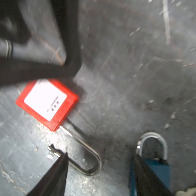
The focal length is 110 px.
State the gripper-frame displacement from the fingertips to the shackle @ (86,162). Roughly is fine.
Left by 1 cm, down by 3 cm, forward by 2 cm
